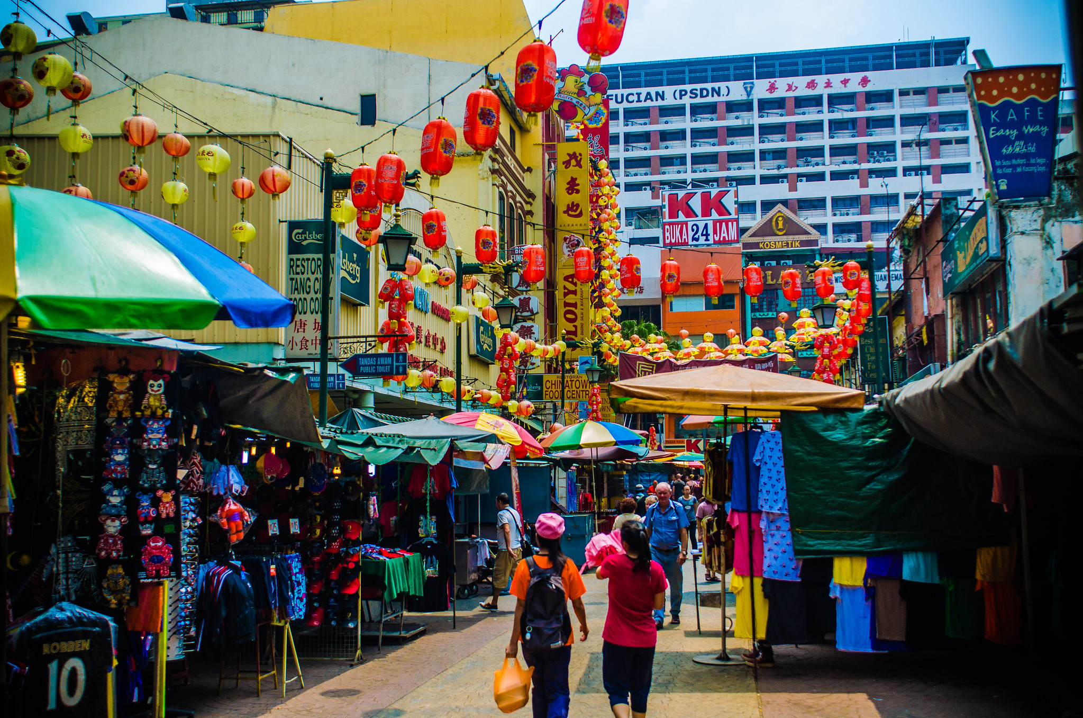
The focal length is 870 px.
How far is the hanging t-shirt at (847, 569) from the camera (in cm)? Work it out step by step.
Edges: (832, 571), (865, 571)
True size ≈ 31.6 cm
Size in pixels = 865 − 832 = 33 px
Distance from the camera = focal length × true size / size in pixels = 870 × 31.6 / 33 = 833.1 cm
